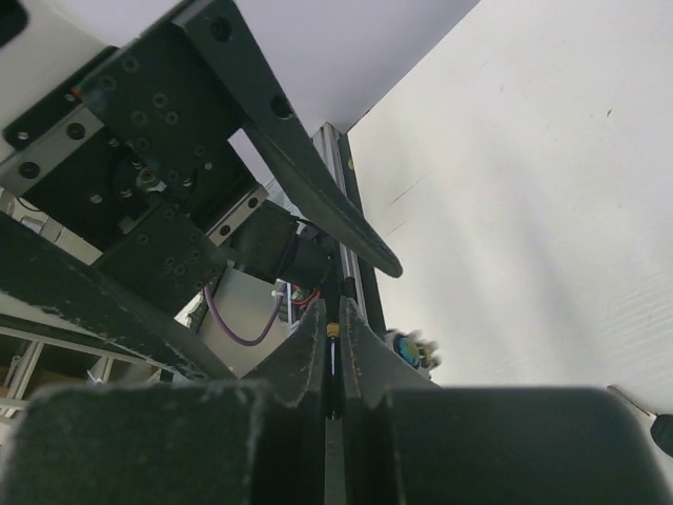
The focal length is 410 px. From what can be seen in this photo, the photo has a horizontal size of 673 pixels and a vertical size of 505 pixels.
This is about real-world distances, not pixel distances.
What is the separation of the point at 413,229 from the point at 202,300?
498 millimetres

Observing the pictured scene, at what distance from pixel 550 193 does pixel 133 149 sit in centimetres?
32.5

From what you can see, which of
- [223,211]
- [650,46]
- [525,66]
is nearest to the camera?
[223,211]

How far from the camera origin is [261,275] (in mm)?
469

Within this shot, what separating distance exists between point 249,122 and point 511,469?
0.149m

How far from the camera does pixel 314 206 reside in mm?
169

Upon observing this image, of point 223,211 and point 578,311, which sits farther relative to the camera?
point 578,311

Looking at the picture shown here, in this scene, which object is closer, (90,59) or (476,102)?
(90,59)

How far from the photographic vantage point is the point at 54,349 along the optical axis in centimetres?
230.2

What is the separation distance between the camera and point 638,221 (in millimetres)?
287

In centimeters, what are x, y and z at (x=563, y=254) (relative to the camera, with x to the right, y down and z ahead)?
(17.7, -0.3, 32.1)

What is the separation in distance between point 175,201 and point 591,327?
0.281m

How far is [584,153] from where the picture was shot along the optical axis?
339mm

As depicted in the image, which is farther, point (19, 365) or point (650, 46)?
point (19, 365)

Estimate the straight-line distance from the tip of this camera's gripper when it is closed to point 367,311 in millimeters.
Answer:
327

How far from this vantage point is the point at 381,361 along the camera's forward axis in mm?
88

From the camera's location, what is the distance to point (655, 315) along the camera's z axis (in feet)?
0.851

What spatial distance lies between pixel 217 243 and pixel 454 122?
1.219ft

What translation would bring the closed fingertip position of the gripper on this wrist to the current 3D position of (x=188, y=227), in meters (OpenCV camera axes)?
(-0.065, -0.031, 0.032)

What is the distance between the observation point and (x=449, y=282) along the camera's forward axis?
15.56 inches

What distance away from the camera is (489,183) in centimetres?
40.3

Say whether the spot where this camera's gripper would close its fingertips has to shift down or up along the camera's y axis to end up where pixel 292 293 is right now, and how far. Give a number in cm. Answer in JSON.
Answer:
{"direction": "down", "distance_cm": 3.2}

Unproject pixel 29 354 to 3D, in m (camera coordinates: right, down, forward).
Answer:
(-1.706, 0.532, 2.250)

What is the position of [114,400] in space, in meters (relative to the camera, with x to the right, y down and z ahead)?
(-0.018, 0.012, 0.033)

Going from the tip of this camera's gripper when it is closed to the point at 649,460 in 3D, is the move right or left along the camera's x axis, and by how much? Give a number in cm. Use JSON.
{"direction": "right", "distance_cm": 2.5}

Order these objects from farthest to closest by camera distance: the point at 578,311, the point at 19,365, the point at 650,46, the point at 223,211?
the point at 19,365 → the point at 650,46 → the point at 578,311 → the point at 223,211

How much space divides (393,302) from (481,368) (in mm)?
127
